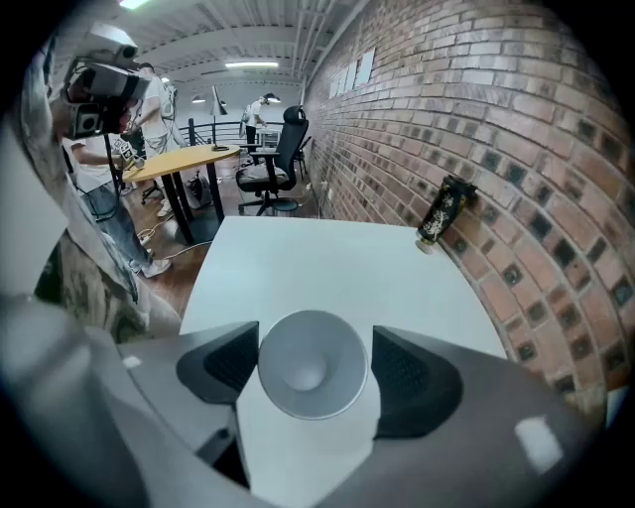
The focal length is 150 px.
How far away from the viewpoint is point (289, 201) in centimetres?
144.8

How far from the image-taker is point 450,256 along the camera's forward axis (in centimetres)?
35.8

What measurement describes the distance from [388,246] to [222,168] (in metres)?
3.663

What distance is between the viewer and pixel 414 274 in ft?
0.944

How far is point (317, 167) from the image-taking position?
1996mm

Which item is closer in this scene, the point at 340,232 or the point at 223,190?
the point at 340,232

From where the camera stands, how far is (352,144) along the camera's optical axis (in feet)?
3.127

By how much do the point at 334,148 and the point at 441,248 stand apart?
1.403m

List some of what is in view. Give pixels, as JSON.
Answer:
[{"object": "cup", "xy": [309, 363]}]

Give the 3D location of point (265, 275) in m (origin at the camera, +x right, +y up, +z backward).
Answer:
(-0.083, -0.037, -0.228)

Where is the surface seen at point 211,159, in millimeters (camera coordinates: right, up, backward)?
(-661, 580, -731)

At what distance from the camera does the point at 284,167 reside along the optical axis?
1.286 m

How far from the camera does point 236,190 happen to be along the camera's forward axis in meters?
1.990

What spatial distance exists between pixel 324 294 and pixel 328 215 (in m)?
1.370

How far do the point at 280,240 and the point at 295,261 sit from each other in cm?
5.9

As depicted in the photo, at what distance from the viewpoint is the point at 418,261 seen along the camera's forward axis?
1.048 ft

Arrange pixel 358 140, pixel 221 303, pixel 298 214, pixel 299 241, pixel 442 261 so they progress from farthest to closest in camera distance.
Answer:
pixel 298 214 → pixel 358 140 → pixel 442 261 → pixel 299 241 → pixel 221 303

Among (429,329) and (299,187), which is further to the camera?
(299,187)
